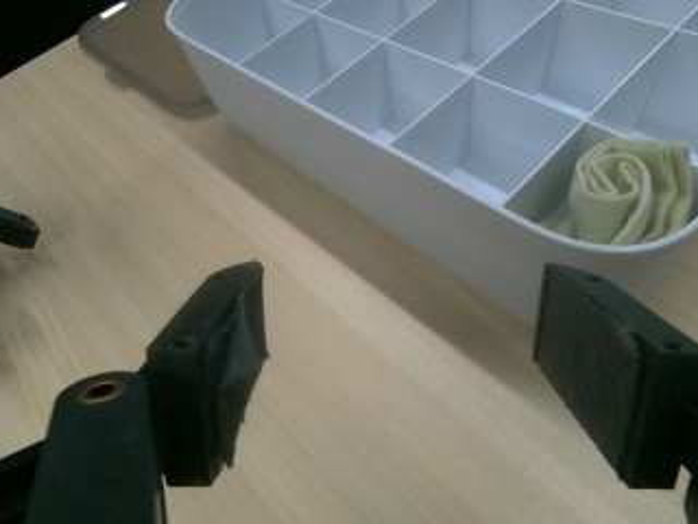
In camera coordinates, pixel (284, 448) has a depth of 8.3 inches.
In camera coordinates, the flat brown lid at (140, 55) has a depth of 16.9 inches.
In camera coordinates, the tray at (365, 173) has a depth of 8.7 inches.
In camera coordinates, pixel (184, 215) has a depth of 12.0 inches.
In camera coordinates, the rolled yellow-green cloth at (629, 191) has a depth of 6.9 inches.
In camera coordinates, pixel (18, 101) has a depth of 17.0 inches.
